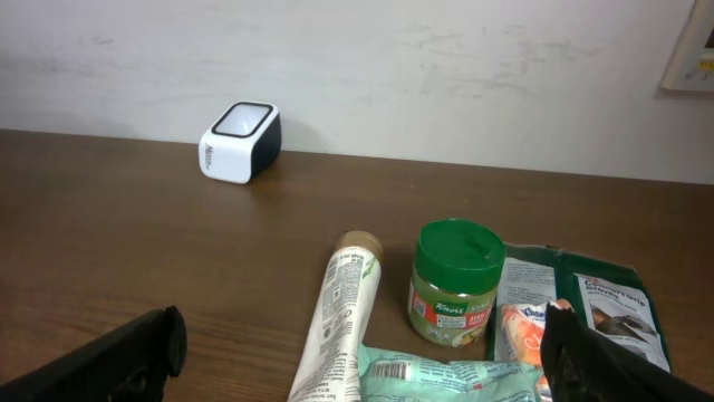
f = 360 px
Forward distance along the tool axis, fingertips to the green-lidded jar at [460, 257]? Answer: 148 millimeters or so.
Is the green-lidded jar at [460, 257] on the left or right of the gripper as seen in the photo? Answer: I'm going with right.
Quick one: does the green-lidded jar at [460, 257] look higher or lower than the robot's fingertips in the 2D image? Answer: The green-lidded jar at [460, 257] is higher in the 2D image.
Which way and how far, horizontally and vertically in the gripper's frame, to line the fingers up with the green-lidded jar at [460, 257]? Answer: Shift 76 millimeters to the right and 75 millimeters down.
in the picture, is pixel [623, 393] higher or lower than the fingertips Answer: Pixel [623, 393] is lower in the picture.
